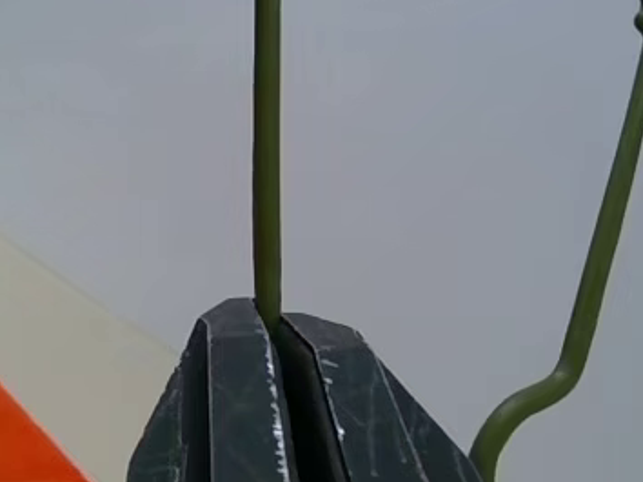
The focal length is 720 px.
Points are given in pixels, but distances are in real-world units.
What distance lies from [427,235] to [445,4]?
0.17m

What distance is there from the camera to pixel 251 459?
0.201 ft

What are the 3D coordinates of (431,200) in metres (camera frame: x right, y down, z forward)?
(0.084, -0.031, 0.584)

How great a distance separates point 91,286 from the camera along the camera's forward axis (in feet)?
2.13

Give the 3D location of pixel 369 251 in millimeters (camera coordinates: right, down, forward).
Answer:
(38, 9, 599)

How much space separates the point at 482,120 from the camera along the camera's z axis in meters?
0.57

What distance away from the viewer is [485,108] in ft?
1.86

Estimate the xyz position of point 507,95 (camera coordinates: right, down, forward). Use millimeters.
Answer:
(135, -107, 561)

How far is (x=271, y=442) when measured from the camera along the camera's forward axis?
0.06 m

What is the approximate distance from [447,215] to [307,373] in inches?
20.44

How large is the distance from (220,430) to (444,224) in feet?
1.74

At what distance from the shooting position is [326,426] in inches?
2.61

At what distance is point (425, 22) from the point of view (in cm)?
56.9

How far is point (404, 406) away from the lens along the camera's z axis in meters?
0.07

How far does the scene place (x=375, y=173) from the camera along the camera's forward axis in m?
0.59
